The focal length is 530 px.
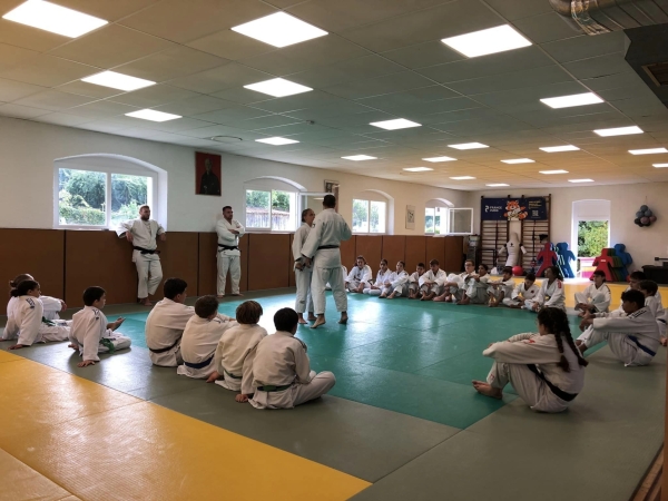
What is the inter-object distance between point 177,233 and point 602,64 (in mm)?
7125

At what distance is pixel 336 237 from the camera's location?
681 centimetres

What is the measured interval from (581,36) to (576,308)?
14.7ft

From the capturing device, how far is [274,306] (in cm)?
866

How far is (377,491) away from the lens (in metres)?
2.47

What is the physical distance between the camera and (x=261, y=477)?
259cm

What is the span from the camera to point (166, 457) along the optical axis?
282cm

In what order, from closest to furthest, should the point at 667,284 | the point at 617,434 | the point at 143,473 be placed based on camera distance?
1. the point at 143,473
2. the point at 617,434
3. the point at 667,284

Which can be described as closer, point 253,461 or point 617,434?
point 253,461

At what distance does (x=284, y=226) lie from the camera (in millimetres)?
12094

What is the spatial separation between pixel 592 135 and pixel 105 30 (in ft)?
23.1

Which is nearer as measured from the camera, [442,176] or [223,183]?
[223,183]

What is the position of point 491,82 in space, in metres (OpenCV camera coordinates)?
(1.65, -1.75, 5.50)

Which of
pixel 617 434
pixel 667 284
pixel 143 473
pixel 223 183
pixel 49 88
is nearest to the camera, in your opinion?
pixel 143 473

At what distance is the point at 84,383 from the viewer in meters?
4.14

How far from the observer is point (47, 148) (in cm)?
778

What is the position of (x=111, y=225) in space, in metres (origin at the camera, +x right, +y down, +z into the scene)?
(-3.76, -0.42, 8.91)

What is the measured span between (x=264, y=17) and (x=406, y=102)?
2.84 metres

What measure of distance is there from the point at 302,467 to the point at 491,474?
0.96 meters

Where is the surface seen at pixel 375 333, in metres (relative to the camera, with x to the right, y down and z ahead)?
(0.50, 1.00, 6.36)

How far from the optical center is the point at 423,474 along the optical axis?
8.71 feet

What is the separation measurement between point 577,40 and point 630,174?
10298mm

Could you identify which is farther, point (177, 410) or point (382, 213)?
point (382, 213)
